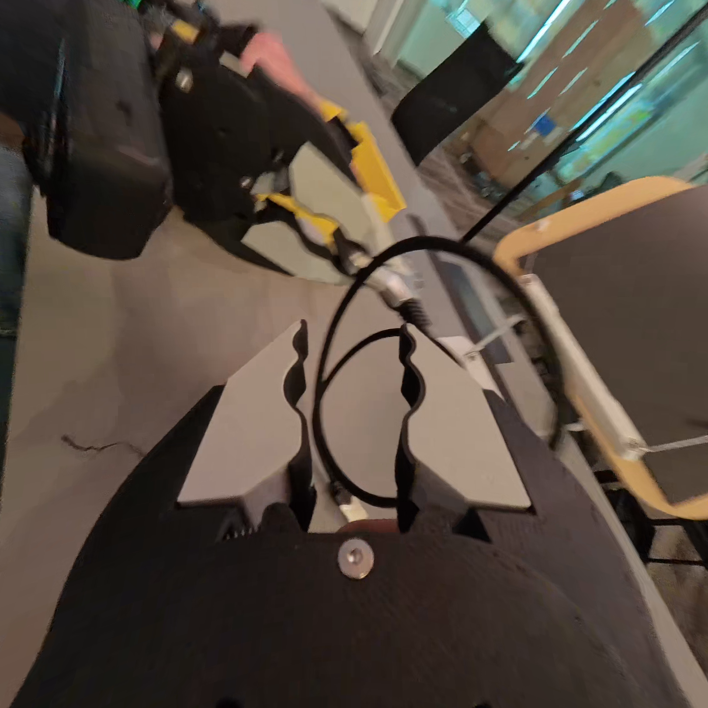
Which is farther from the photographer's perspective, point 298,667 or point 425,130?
point 425,130

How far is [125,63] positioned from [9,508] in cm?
25.0

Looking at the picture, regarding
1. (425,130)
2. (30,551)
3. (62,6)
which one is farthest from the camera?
(425,130)

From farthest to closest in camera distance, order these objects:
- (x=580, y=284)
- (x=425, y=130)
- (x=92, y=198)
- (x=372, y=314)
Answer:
(x=425, y=130) → (x=372, y=314) → (x=580, y=284) → (x=92, y=198)

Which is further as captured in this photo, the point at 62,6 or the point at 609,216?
the point at 609,216

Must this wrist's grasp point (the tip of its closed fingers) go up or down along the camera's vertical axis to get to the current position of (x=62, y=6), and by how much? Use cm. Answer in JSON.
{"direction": "up", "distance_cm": 14.2}

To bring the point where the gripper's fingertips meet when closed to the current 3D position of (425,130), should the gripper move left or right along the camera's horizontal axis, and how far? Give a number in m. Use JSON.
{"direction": "right", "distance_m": 0.259}

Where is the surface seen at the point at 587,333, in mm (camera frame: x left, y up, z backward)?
(-252, 22, -320)

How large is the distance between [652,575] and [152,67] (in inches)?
110.08

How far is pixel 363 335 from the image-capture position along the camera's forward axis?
0.42 m

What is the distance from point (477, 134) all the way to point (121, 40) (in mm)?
4549

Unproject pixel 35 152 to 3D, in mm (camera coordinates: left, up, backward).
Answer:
(85, 54, -79)

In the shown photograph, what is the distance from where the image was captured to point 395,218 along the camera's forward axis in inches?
24.94

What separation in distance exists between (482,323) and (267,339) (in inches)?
18.07

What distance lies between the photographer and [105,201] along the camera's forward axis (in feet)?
0.27

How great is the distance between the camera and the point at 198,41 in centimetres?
12.1

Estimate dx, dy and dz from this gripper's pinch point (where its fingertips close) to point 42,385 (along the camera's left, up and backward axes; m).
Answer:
(0.229, -0.038, -0.065)

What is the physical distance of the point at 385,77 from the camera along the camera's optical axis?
3.73 metres

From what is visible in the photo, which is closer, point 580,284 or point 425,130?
point 580,284

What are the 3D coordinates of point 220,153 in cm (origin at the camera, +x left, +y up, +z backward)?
(6.5, 9.8, -14.5)

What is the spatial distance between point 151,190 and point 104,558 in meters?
0.09

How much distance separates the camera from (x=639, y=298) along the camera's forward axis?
1.055ft

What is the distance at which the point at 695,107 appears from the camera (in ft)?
11.36

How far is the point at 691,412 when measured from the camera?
0.938ft

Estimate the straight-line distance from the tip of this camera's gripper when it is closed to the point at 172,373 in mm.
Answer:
202

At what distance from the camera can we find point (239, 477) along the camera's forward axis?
0.07 meters

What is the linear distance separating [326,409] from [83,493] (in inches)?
7.96
